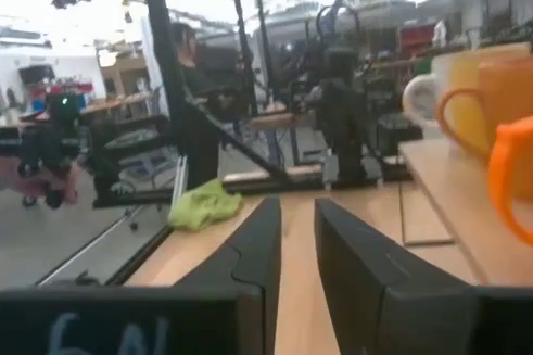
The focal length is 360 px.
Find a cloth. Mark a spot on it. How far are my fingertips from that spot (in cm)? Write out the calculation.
Where the fingertips would meet: pixel (303, 219), depth: about 10.9 cm
Cloth: pixel (205, 206), depth: about 69.9 cm
Forward = object depth - fingertip depth = 69.9 - 10.9 = 59.0 cm
Right of the fingertips: about -13.4 cm
Down from the fingertips: about 7.6 cm
Total distance = sqrt(forward^2 + right^2 + down^2) = sqrt(59.0^2 + (-13.4)^2 + 7.6^2) = 61.0 cm
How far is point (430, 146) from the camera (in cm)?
43.3
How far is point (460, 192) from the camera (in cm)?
28.3
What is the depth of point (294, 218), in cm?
65.3
